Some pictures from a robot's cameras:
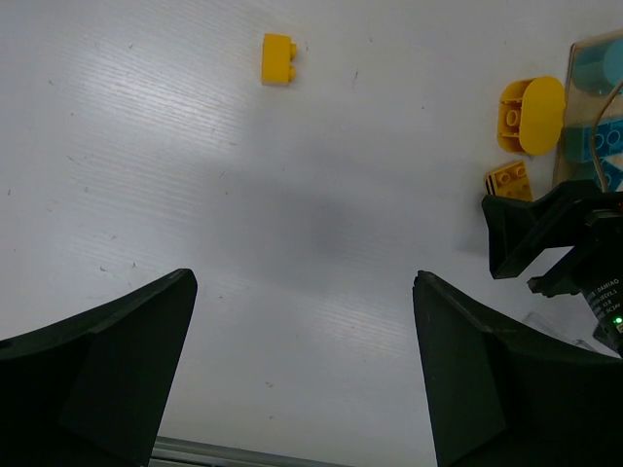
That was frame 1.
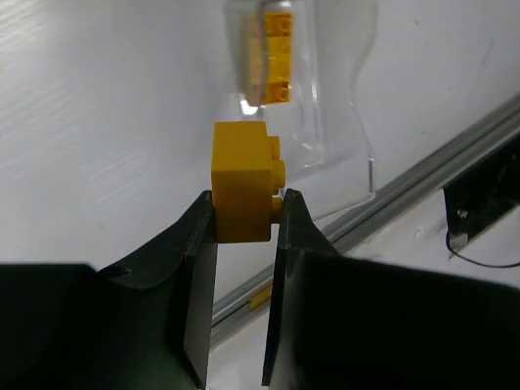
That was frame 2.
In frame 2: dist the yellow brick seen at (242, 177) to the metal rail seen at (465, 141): 39 cm.
